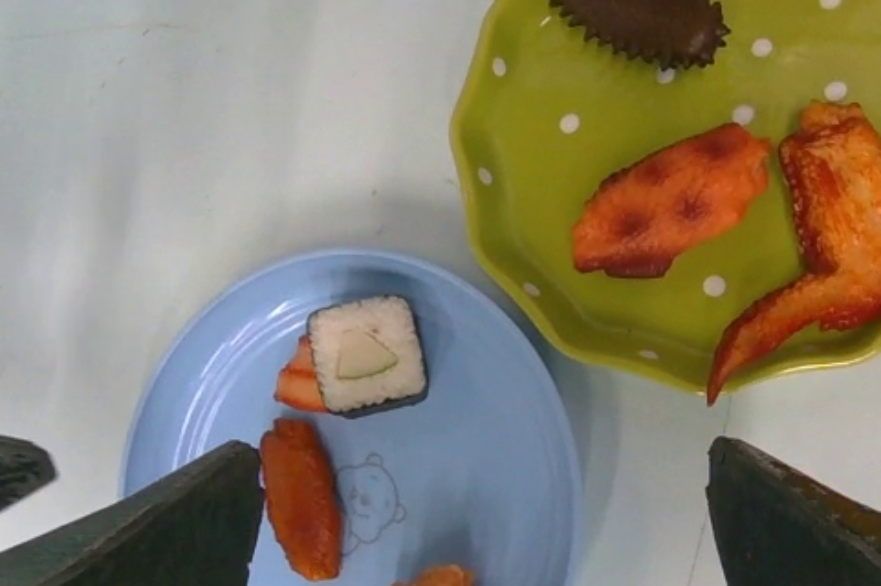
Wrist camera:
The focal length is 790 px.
Which side of the photo is the chicken wing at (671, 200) on, right or left?

right

Suppose the right side of the image were blacked out. Would the chicken wing be hidden?

yes

